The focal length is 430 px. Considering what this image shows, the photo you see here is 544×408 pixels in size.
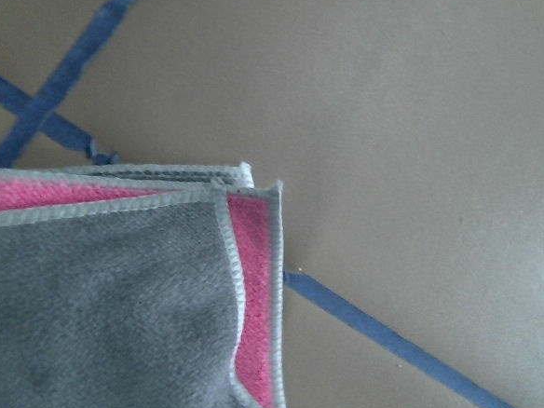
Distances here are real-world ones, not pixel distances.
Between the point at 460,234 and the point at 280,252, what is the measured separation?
109 millimetres

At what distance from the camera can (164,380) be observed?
17.6 centimetres

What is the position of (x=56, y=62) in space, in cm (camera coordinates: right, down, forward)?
(-8.8, -5.7, 17.5)

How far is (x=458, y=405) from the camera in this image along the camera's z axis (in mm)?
242

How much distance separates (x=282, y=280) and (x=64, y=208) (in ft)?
0.333

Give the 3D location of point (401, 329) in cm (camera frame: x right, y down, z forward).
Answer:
(6.9, 6.6, 23.0)

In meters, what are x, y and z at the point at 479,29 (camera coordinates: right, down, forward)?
(0.117, -0.099, 0.249)

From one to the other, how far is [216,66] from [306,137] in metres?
0.054

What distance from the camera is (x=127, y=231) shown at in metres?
0.181

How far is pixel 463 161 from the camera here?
0.244m

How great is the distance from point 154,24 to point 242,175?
0.076 m

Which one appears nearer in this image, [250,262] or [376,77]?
[250,262]

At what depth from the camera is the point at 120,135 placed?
183mm

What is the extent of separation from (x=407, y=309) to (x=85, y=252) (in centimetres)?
16.3

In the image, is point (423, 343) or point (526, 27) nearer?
point (423, 343)

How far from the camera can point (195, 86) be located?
194 millimetres

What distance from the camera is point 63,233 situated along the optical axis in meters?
0.174

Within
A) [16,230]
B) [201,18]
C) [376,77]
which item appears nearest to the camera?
[16,230]

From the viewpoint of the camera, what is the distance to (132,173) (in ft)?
0.605

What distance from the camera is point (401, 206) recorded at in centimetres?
23.0

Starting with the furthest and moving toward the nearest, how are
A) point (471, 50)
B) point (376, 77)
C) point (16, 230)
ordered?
1. point (471, 50)
2. point (376, 77)
3. point (16, 230)

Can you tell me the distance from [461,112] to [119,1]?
0.184 metres

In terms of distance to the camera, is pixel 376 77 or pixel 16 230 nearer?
pixel 16 230
